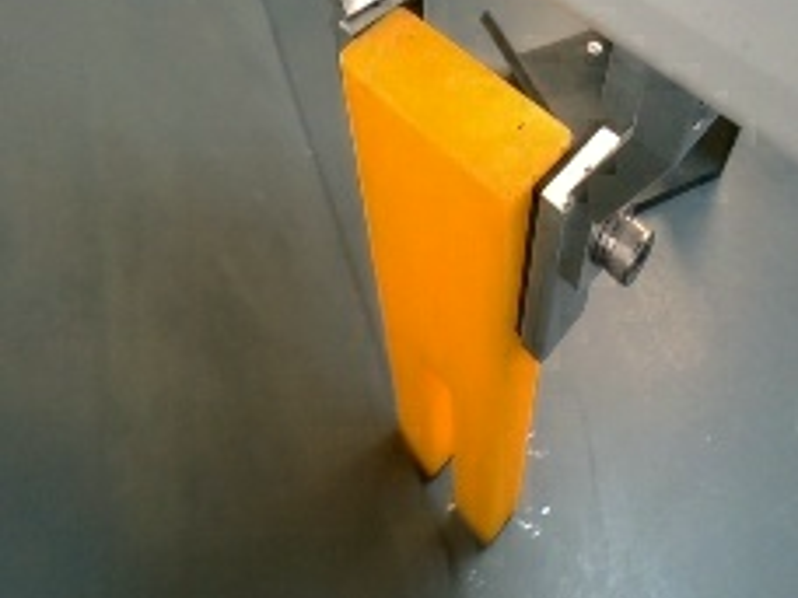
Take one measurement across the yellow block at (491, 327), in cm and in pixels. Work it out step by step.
True size ≈ 13.6 cm
Edges: (445, 39), (518, 488)
Size in pixels = √((518 - 445)² + (488 - 39)²) = 455 px
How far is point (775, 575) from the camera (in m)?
0.224
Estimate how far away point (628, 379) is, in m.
0.266
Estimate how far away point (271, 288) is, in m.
0.228
